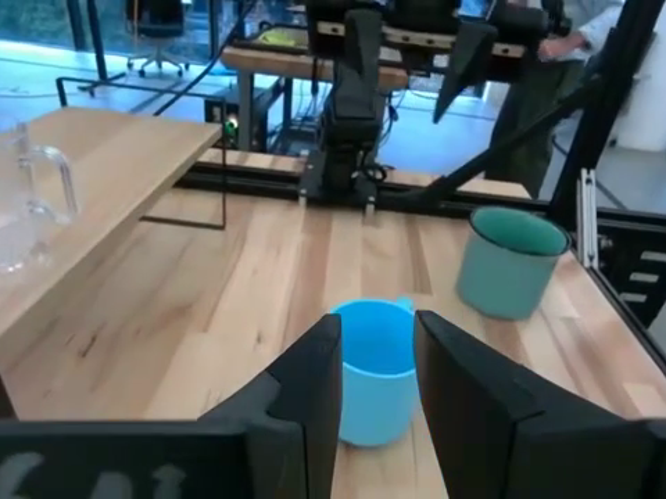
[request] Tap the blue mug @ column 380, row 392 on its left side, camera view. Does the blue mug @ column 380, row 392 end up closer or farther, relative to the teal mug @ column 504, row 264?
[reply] Closer
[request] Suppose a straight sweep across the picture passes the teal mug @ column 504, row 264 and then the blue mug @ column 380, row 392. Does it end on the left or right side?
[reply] Left
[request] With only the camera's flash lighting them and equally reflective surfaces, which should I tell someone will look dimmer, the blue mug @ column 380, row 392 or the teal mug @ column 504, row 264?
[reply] The teal mug
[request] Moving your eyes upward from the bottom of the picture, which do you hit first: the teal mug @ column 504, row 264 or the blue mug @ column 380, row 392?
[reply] The blue mug
